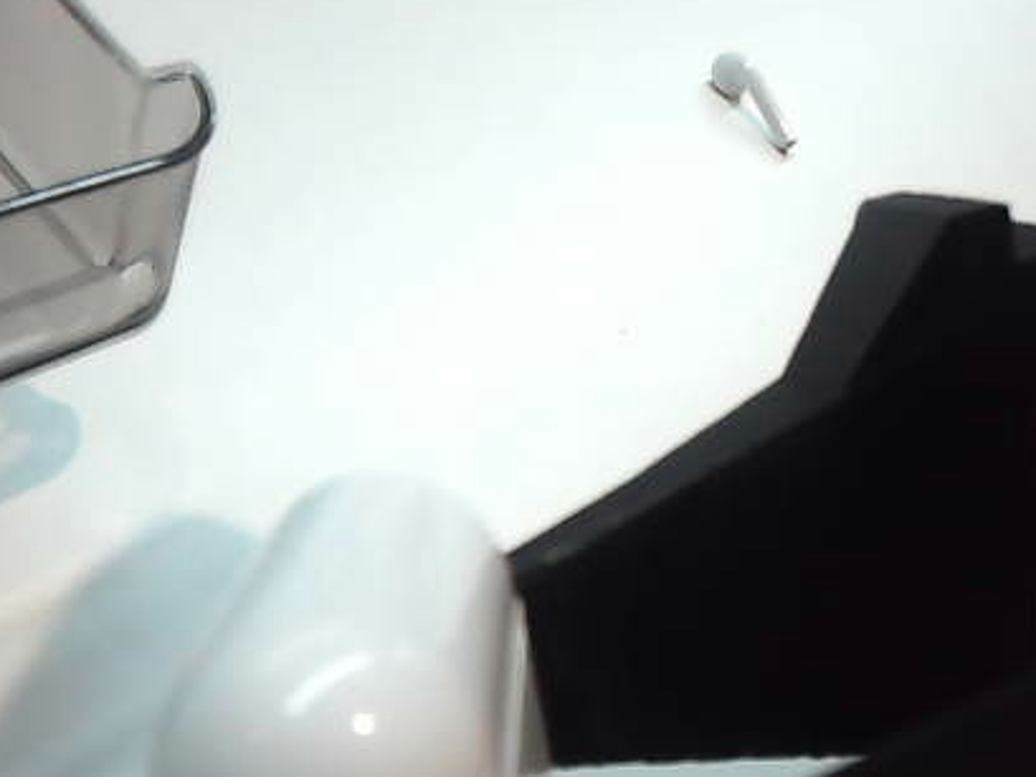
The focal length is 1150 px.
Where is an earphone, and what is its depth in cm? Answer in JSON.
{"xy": [753, 102], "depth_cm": 42.4}
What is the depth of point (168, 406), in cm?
25.4
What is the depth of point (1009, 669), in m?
0.125
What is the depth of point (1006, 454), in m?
0.118
